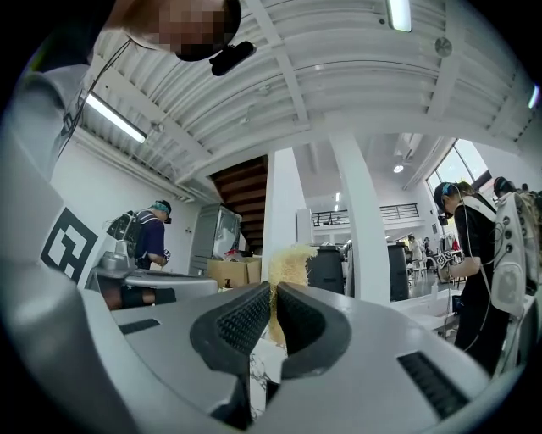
1. Depth reading at the point at (328, 164)?
Depth: 300 centimeters.
2. Is it the point at (264, 144) or the point at (218, 175) that's closer to the camera?
Going with the point at (264, 144).
3. Depth estimate for the point at (225, 103), please.
About 139 centimeters.
4. Which is the more distant of the point at (272, 107) and the point at (218, 230)?
The point at (218, 230) is the more distant one.
5. From where this photo was taken, how far away is the point at (352, 116)?
Maybe 133 centimeters.
